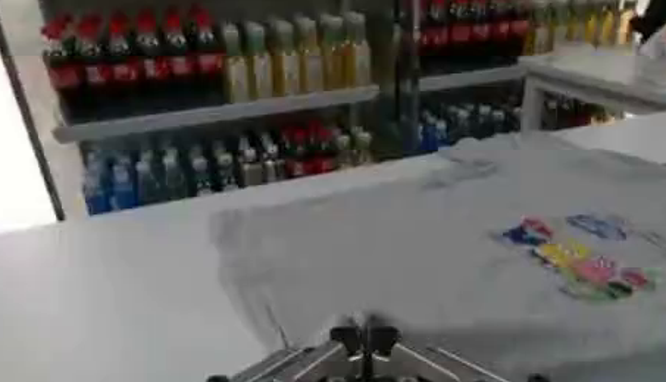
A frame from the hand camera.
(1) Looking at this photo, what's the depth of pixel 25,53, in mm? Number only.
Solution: 1320
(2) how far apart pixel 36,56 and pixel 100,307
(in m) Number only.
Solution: 1.157
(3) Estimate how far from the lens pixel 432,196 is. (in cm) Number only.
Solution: 59.6
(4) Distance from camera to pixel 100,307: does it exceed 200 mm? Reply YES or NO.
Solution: YES
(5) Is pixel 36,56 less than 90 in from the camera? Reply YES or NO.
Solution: YES
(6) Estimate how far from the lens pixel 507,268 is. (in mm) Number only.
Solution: 444
